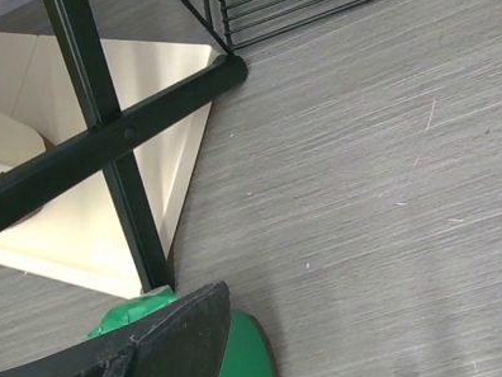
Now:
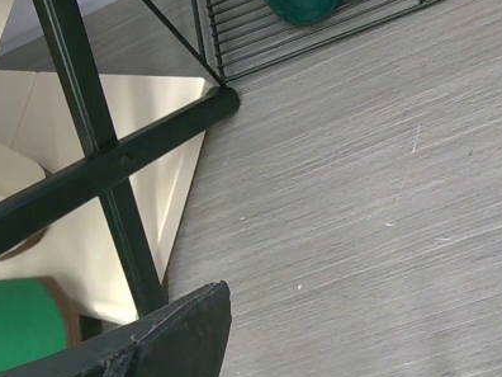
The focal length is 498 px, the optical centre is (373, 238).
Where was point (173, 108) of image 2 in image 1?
[178, 77]
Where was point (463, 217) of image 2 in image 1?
[478, 198]
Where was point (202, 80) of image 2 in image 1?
[208, 48]
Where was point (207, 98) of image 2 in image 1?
[213, 67]
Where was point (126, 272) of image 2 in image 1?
[130, 246]
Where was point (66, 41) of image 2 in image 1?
[66, 4]
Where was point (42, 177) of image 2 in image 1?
[43, 149]
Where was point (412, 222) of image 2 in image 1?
[425, 202]
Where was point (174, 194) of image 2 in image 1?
[179, 168]
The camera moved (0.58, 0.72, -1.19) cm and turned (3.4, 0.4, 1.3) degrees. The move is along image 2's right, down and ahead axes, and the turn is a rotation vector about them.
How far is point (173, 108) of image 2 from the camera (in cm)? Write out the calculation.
Same point in image 1: (178, 77)
Lens distortion: small
Corrected for the turn = (178, 77) rotated by (-3.4, -0.4, -1.3) degrees = (174, 113)
Disparity in y = 113 - 108 = 5 px, too small to triangulate
Estimated depth ≈ 48.3 cm
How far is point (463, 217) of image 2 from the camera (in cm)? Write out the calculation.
Same point in image 1: (478, 198)
Lens distortion: small
Corrected for the turn = (478, 198) rotated by (-3.4, -0.4, -1.3) degrees = (473, 225)
Disparity in x = 473 - 463 = 10 px
Pixels from centre = 473 - 373 = 100 px
Depth = (focal length · move right - pixels from centre · move ahead) / disparity = (498 · 0.58 - 100 · (-1.19)) / 10 = (288.84 - (-119)) / 10 = 407.84 / 10 = 40.8 cm
